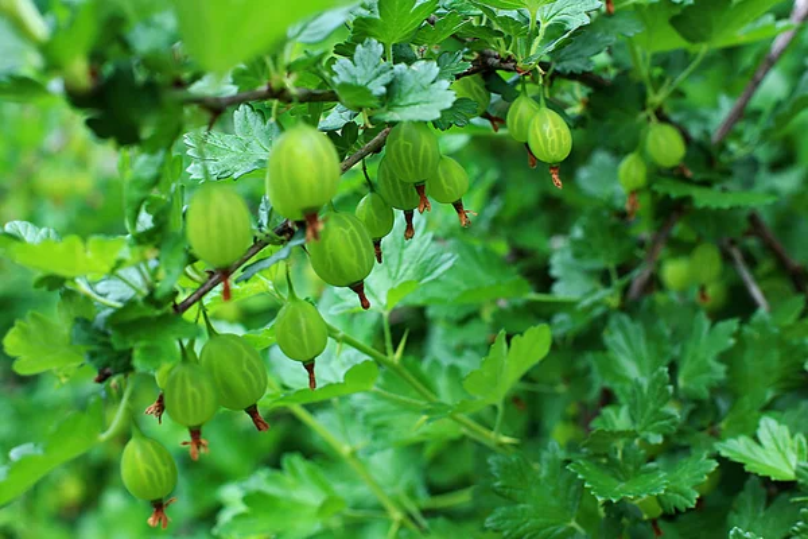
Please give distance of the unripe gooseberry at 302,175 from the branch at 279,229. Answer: 2.8 centimeters.
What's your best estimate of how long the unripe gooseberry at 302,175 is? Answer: 2.1 centimeters.
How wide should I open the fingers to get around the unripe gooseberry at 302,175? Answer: 1.4 centimeters.
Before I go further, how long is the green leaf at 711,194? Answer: 3.6 centimeters.
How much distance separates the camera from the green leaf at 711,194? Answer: 33.6 centimeters.
